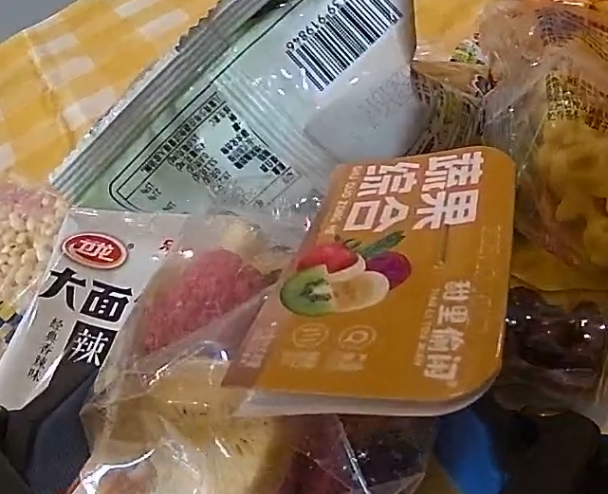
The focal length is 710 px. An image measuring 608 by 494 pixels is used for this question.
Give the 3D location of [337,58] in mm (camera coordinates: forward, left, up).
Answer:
(141, -7, 39)

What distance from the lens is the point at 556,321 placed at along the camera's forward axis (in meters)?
0.150

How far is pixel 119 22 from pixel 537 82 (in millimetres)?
318

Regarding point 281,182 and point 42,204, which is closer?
point 281,182

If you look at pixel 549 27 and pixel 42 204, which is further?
pixel 42 204

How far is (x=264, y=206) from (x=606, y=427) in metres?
0.094

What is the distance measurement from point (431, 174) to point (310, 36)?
41mm

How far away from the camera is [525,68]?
16.3cm

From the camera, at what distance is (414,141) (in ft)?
0.485

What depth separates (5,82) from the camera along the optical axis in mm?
397

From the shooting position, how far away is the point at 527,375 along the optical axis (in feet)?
0.497

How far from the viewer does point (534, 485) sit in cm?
7.8

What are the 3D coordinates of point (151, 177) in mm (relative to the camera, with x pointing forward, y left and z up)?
(155, 34, 15)

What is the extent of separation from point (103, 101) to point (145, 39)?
62 mm

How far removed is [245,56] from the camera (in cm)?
14.3

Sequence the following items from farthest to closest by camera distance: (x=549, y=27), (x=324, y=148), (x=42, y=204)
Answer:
(x=42, y=204) > (x=549, y=27) > (x=324, y=148)

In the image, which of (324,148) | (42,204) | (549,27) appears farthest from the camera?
(42,204)

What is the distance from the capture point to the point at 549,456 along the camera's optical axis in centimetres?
8.6

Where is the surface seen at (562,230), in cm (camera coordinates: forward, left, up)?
(15.2, -5.9, 0.3)

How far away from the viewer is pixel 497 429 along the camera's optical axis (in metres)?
0.099

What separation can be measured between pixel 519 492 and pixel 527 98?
104 millimetres

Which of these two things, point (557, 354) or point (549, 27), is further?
point (549, 27)

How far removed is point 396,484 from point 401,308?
3.3 centimetres
